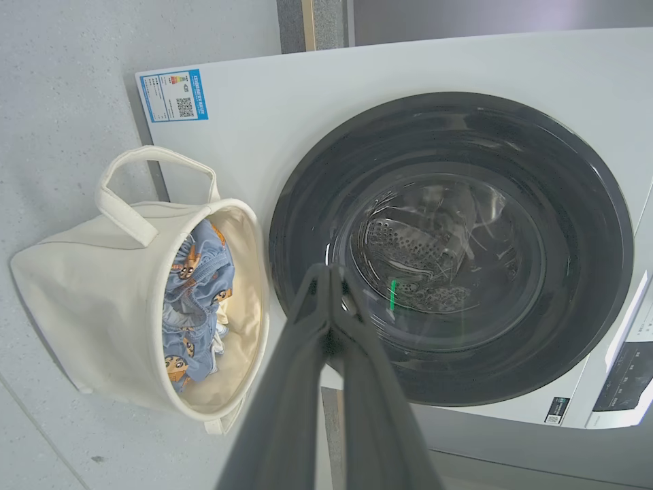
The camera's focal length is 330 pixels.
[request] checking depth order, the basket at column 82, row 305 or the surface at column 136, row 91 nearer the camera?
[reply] The basket at column 82, row 305.
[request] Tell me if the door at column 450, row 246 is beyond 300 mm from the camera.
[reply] Yes.
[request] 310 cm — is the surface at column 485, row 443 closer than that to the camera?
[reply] Yes.
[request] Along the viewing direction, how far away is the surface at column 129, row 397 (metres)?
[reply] ~0.401 m.
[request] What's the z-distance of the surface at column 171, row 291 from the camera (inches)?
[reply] ~15.7 in.
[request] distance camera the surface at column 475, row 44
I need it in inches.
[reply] ~13.4 in.
